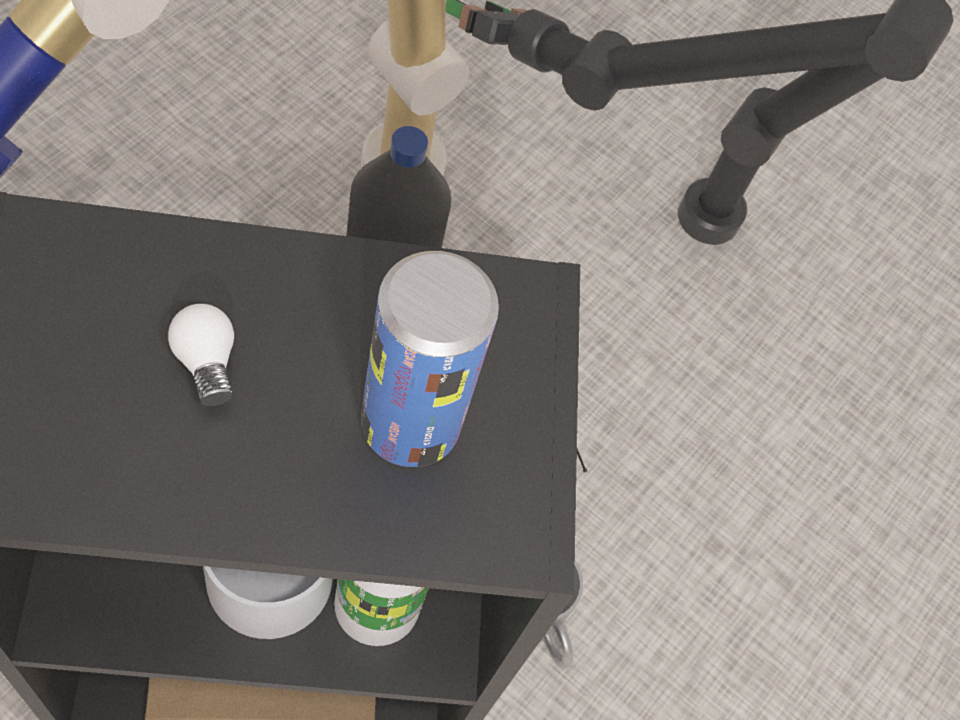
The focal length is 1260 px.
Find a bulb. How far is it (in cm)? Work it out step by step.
Pixel: (204, 349)
Edges: (201, 304), (201, 401)
Size in pixels = 401 - 304 = 97 px
Actual size ≈ 5.0 cm
Depth = focal length * actual size / size in pixels = 1260 * 5.0 / 97 = 64.9 cm
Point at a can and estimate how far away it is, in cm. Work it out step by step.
Pixel: (426, 356)
Edges: (372, 342), (477, 376)
Size in pixels = sqrt((477 - 372)^2 + (376 - 342)^2) = 110 px
Actual size ≈ 5.0 cm
Depth = focal length * actual size / size in pixels = 1260 * 5.0 / 110 = 57.3 cm
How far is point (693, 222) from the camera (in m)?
1.38
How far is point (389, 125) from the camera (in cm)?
128.7
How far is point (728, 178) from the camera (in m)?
1.31
